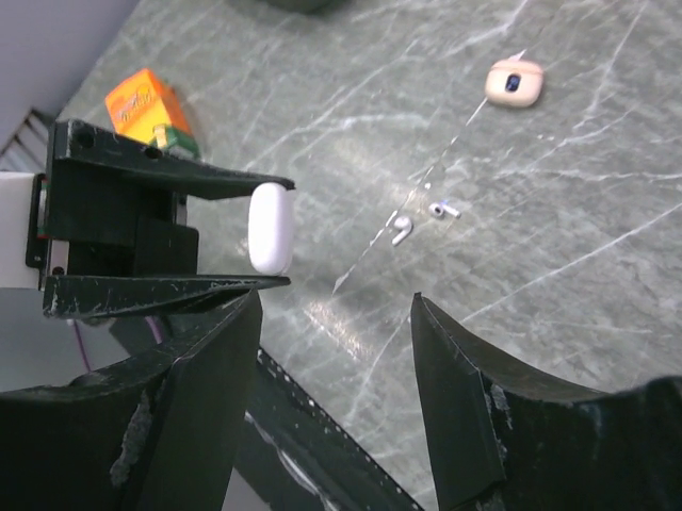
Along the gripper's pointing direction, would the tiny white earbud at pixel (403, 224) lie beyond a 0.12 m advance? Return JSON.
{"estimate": true}
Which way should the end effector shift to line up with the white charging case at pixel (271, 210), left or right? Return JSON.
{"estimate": "left"}
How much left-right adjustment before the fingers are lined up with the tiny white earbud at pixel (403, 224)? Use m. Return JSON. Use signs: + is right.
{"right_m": 0.060}
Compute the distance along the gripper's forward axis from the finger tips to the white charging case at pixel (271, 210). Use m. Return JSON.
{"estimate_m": 0.089}
